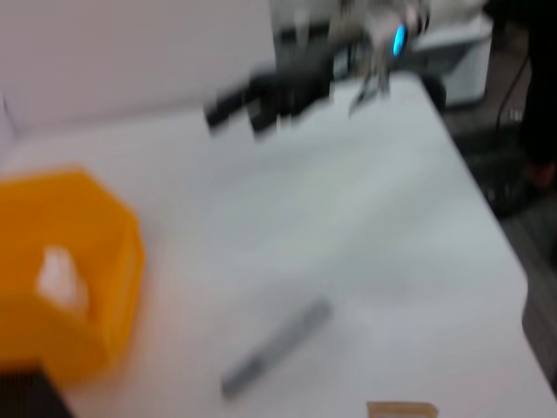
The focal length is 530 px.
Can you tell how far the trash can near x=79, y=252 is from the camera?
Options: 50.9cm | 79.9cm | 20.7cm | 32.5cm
50.9cm
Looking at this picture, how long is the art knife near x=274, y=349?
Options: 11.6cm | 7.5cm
11.6cm
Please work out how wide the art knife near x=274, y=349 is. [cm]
2.0cm
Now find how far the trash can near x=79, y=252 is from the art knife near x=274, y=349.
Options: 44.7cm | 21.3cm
21.3cm
